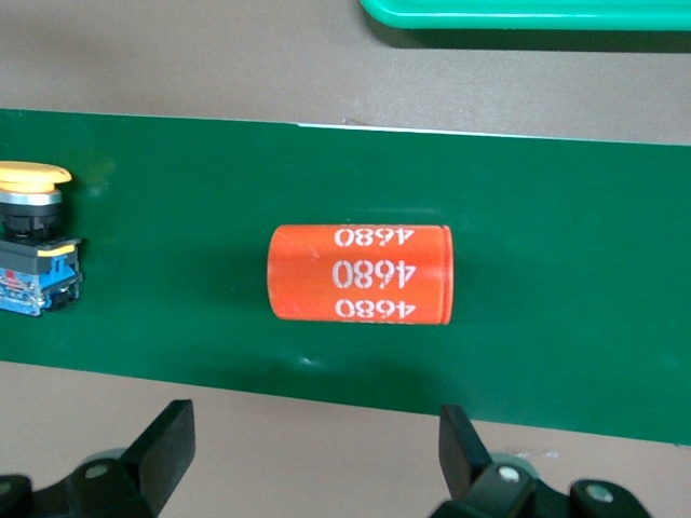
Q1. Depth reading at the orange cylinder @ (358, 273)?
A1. 6.7 in

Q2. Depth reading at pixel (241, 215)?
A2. 8.7 in

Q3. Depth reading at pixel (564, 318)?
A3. 8.2 in

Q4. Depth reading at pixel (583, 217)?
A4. 7.8 in

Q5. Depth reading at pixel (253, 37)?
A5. 10.7 in

